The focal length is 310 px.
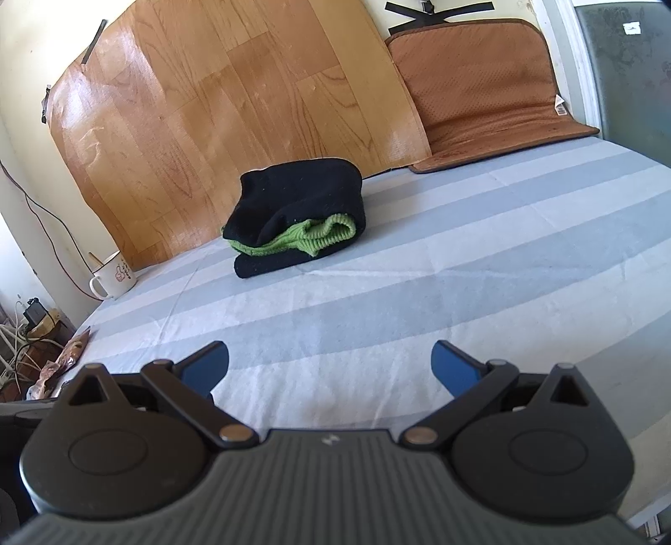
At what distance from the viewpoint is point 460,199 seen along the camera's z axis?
33.8 centimetres

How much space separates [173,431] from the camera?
54 mm

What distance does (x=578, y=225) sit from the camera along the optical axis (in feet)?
0.72

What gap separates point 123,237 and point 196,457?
803 mm

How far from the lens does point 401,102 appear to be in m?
0.49

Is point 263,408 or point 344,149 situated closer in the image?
point 263,408

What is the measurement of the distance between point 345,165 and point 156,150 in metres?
0.42

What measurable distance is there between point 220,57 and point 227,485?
2.059ft

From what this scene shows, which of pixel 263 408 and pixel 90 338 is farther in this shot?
pixel 90 338

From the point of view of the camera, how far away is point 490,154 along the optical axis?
403 mm

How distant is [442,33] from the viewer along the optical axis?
0.41 m

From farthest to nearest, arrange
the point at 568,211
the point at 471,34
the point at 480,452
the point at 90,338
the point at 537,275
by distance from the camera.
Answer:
the point at 90,338 → the point at 471,34 → the point at 568,211 → the point at 537,275 → the point at 480,452

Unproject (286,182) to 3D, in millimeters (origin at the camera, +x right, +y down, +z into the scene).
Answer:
(-57, -124, 427)

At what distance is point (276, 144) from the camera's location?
55.8cm

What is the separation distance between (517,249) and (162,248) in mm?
722

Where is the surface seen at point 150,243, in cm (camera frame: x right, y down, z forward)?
(-43.3, -6.6, 68.2)

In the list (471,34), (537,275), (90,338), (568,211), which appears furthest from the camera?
(90,338)

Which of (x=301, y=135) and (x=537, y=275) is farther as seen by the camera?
(x=301, y=135)

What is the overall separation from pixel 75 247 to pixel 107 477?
0.94 metres

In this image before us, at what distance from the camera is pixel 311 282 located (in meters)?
0.33

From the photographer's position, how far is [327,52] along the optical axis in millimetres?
457

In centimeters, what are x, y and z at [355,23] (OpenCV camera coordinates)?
(4.9, -43.2, 42.2)

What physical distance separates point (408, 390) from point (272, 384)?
0.345 ft
